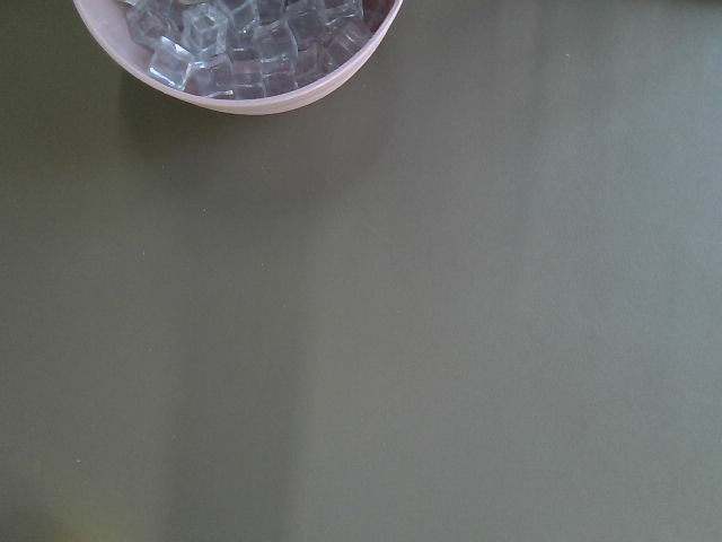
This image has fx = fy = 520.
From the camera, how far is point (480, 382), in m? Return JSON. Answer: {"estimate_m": 0.371}
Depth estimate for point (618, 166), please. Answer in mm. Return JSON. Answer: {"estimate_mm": 374}
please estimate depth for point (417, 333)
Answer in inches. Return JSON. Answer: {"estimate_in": 14.7}
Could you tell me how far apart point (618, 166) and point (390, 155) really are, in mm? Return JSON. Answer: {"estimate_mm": 163}
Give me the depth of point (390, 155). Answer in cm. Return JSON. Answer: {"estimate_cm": 37.7}
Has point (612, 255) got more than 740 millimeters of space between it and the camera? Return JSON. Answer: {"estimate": false}
